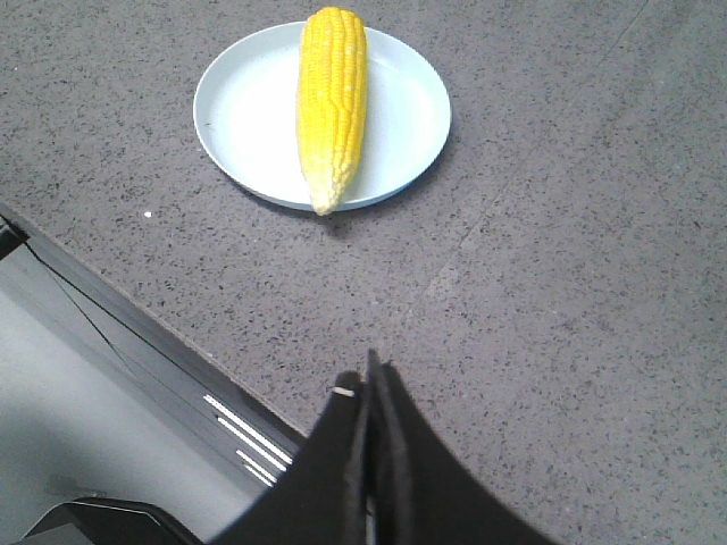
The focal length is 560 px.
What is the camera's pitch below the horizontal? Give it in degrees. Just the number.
60

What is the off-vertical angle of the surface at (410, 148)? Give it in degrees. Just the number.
70

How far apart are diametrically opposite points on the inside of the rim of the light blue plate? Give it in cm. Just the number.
17.6

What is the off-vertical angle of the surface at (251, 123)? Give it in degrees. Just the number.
89

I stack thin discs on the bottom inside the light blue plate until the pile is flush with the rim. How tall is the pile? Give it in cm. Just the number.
1.7

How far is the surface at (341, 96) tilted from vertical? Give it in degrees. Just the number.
75

